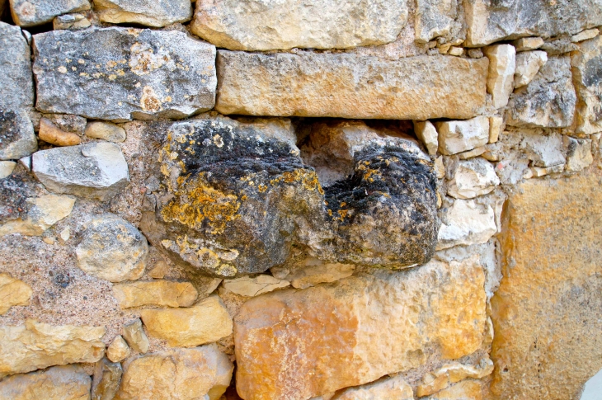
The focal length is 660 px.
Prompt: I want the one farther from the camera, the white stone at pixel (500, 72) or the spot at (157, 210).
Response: The white stone at pixel (500, 72), by depth.

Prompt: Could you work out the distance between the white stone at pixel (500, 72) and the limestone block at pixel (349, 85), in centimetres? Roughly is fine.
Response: roughly 36 centimetres

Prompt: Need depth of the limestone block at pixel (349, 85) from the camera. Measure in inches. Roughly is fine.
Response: Depth: 52 inches.

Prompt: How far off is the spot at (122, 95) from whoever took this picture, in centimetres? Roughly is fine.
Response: About 117 centimetres from the camera.

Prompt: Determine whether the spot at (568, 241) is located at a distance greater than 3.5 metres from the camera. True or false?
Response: false

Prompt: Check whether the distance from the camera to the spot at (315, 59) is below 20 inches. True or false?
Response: false

